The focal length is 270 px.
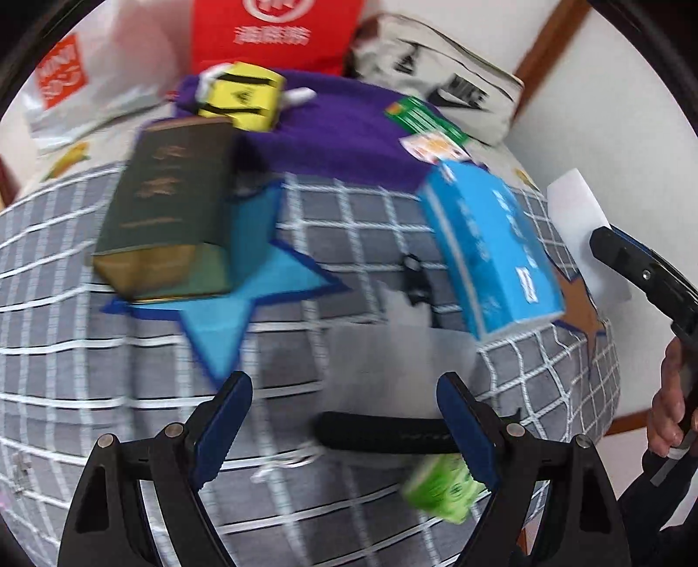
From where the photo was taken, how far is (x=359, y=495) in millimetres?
131

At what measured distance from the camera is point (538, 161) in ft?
1.577

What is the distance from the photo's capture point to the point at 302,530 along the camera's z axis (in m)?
0.113

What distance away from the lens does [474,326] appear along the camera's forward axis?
19.1 cm

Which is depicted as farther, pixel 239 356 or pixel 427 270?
pixel 427 270

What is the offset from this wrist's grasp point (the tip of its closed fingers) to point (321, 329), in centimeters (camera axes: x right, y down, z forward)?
(-1.4, -1.8, 3.7)

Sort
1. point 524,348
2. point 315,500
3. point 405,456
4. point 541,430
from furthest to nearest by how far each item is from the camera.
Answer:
point 524,348, point 541,430, point 405,456, point 315,500

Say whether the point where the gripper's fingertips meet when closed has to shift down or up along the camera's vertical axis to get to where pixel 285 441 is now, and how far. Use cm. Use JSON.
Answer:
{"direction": "down", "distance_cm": 4.2}

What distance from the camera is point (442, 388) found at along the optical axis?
0.105 meters

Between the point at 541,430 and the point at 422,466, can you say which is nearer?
the point at 422,466

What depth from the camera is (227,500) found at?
0.109 m

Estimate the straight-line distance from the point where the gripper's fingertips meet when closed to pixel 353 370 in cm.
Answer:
3.2

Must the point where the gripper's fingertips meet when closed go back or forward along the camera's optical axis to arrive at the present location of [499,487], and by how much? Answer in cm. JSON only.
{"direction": "back", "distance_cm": 8.4}

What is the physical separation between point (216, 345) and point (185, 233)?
2.77 inches

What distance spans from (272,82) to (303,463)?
1.087 ft

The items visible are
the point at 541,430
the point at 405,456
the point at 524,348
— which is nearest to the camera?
the point at 405,456

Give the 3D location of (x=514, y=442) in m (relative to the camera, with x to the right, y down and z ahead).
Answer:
(0.051, 0.042, 0.060)

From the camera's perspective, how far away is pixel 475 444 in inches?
2.76

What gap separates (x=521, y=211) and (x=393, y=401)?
0.206 meters

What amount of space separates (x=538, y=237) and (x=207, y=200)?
15.65 inches

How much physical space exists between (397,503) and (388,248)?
0.189 metres

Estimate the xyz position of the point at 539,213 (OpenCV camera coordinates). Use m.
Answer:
(0.306, -0.140, 0.321)

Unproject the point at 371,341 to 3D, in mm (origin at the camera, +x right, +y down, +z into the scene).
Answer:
(18, 25, 173)

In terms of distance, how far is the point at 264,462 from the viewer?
0.125 metres

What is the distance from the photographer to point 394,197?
0.783 feet

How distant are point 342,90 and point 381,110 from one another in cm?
6.5

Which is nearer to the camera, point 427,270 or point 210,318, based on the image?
point 210,318
